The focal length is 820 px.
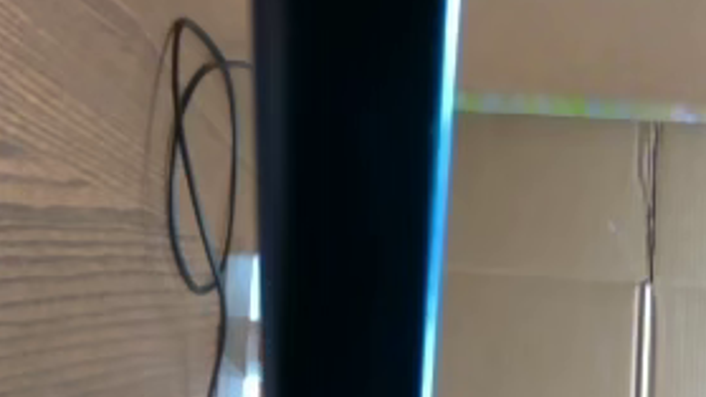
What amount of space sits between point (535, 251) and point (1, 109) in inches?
32.71

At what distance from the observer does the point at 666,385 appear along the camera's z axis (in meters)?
1.02

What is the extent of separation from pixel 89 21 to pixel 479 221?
29.19 inches

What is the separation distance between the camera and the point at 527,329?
3.442 feet

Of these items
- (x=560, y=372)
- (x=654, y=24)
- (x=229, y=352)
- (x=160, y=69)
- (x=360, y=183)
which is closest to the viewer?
(x=360, y=183)

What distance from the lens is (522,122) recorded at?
109.4cm

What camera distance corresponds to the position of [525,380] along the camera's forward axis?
1.04 meters

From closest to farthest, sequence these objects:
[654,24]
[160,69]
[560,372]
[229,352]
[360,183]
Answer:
[360,183]
[160,69]
[229,352]
[654,24]
[560,372]

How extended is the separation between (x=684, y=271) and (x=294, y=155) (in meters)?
1.08

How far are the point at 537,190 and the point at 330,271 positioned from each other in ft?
3.46

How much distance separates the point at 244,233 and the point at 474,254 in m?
0.43

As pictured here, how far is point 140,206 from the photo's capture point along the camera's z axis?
48.7 cm

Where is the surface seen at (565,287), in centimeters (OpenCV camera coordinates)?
(27.2, 11.4, 105.3)

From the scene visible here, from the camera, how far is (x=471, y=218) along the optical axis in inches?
42.54

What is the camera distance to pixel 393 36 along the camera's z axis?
47 mm

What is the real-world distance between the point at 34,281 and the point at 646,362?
855 millimetres

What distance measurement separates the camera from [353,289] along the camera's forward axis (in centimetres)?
5.2

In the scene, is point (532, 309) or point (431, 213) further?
point (532, 309)

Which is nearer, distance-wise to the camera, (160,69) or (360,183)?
(360,183)

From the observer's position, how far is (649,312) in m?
1.03

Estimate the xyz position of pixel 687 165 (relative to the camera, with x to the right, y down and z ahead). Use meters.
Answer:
(0.428, -0.041, 1.059)

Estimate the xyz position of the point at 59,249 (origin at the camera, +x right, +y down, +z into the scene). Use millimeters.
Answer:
(-138, 24, 384)

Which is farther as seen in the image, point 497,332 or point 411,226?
point 497,332
